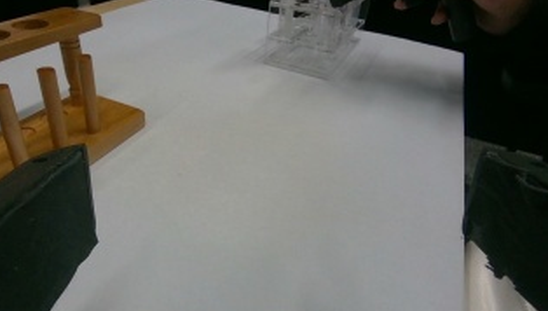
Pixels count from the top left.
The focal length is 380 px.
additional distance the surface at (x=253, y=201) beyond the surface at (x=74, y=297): 7.3 cm
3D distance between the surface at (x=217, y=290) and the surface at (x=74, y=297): 6.9 cm
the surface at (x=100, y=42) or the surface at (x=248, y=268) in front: the surface at (x=248, y=268)
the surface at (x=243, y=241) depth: 21.9 cm
